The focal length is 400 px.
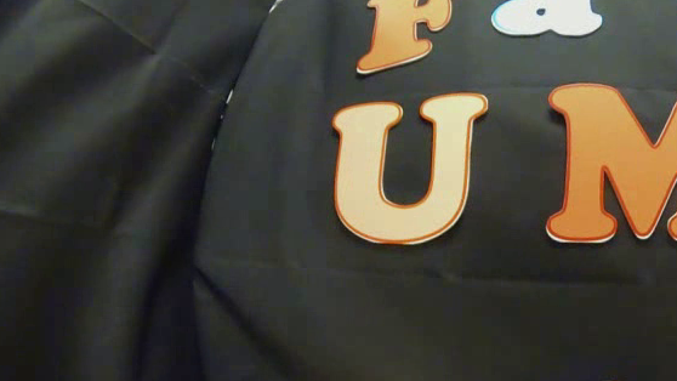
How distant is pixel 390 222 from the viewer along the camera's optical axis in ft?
2.116

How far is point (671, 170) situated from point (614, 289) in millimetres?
243

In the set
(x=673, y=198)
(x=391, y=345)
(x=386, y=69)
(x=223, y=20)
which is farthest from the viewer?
(x=223, y=20)

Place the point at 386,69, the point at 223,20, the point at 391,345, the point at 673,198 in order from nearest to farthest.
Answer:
the point at 673,198 < the point at 391,345 < the point at 386,69 < the point at 223,20

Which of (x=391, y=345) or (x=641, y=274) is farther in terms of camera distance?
(x=391, y=345)

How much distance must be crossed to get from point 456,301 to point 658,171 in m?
0.405

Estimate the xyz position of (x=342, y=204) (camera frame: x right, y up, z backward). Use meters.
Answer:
(0.007, -0.028, -0.704)

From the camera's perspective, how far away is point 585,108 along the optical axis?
20.48 inches

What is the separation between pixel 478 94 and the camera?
0.636m

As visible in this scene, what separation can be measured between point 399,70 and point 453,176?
302 mm

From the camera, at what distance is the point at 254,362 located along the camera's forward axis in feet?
2.366

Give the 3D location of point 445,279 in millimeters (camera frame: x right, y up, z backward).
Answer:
(163, -158, -573)

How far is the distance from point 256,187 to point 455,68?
0.483 m

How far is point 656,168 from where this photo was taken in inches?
17.66

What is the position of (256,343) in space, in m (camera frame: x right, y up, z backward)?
(-0.190, -0.331, -0.725)

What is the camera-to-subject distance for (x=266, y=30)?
1046 mm

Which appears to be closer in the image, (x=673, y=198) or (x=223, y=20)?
(x=673, y=198)

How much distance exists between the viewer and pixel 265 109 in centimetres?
89.9

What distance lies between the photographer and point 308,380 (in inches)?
26.42

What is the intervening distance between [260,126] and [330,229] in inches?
13.87

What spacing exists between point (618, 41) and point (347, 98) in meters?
0.553

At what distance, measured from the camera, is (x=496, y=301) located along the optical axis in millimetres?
528
